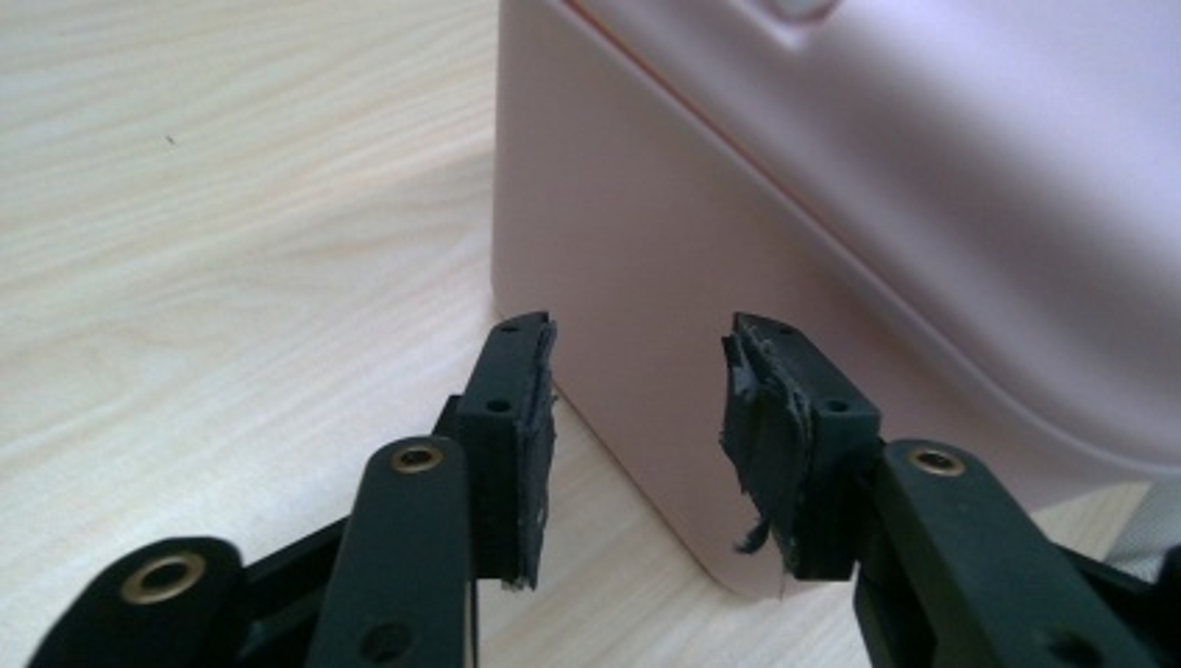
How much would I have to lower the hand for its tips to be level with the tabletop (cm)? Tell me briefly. The tips are 9.0cm up.
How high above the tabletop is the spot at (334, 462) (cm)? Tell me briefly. It's 0.0cm up.
